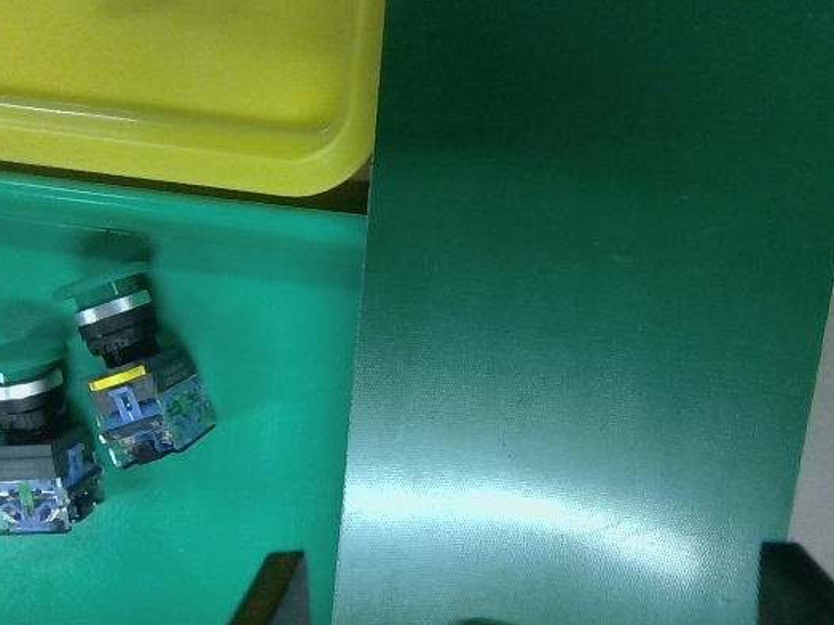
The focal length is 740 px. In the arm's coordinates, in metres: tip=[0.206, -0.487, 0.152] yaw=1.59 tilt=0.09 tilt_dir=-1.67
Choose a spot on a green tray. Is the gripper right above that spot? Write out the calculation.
Green tray: at (255, 281)
Going straight down, the gripper lands at: (532, 444)
Offset right in the picture ≈ -0.117 m
Offset up in the picture ≈ 0.050 m
Picture right, in the arm's axes = (cos(yaw), sin(yaw)) = (cos(1.59), sin(1.59)) = (-0.019, 1.000)
Picture up, in the arm's axes = (-sin(yaw), cos(yaw)) = (-1.000, -0.019)
Move = offset right × picture right + offset up × picture up = -0.117 × (-0.019, 1.000) + 0.050 × (-1.000, -0.019) = (-0.048, -0.118) m
Target = tip + move = (0.206, -0.487) + (-0.048, -0.118) = (0.158, -0.605) m
Length of the move = √((-0.048)² + (-0.118)²) = 0.127 m
Lined up (within 0.02 m)? 0.127 ≥ 0.02, so no
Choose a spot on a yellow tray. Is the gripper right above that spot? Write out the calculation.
Yellow tray: at (209, 61)
Going straight down, the gripper lands at: (532, 444)
Offset right in the picture ≈ -0.130 m
Offset up in the picture ≈ 0.142 m
Picture right, in the arm's axes = (cos(yaw), sin(yaw)) = (cos(1.59), sin(1.59)) = (-0.019, 1.000)
Picture up, in the arm's axes = (-sin(yaw), cos(yaw)) = (-1.000, -0.019)
Move = offset right × picture right + offset up × picture up = -0.130 × (-0.019, 1.000) + 0.142 × (-1.000, -0.019) = (-0.140, -0.133) m
Target = tip + move = (0.206, -0.487) + (-0.140, -0.133) = (0.066, -0.620) m
Length of the move = √((-0.140)² + (-0.133)²) = 0.193 m
Lined up (within 0.02 m)? 0.193 ≥ 0.02, so no
